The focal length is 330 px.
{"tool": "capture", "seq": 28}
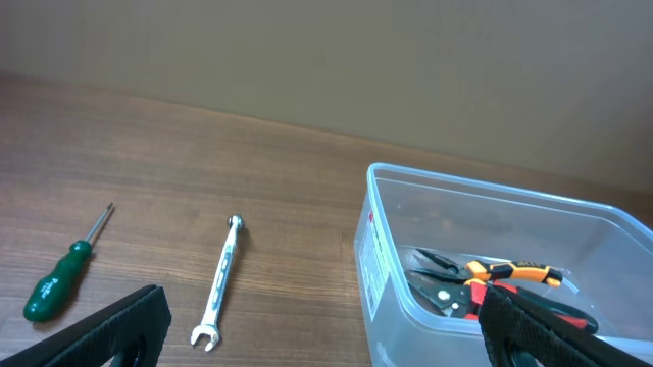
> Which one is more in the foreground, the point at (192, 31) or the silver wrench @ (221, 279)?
The silver wrench @ (221, 279) is closest.
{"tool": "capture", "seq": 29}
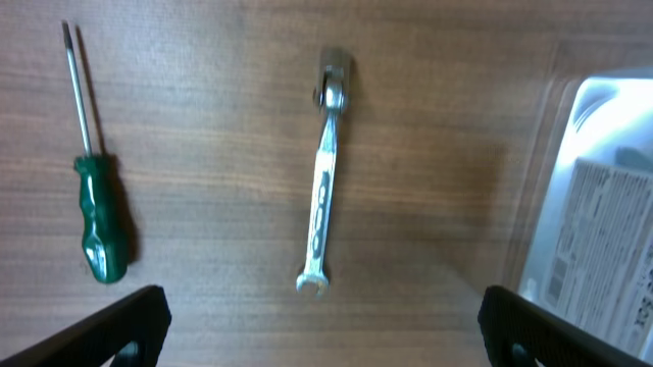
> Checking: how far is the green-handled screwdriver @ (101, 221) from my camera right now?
The depth is 7.0 inches.
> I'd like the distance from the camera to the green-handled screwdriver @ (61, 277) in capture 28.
Its depth is about 9.9 inches.
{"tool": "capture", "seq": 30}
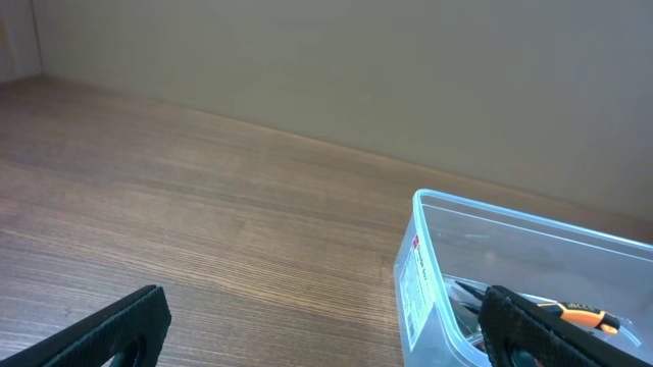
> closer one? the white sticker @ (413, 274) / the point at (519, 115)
The white sticker @ (413, 274) is closest.
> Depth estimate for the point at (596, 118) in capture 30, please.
21.9 inches or so.
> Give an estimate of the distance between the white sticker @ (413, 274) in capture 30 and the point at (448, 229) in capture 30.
They're about 3.5 inches apart.
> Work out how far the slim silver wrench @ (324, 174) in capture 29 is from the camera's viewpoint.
Somewhere near 6.9 inches.
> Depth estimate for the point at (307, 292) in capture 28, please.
It's 12.0 inches away.
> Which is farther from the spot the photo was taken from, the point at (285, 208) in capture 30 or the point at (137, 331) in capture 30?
Probably the point at (285, 208) in capture 30.
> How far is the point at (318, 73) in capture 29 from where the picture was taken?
Maybe 6.8 inches.
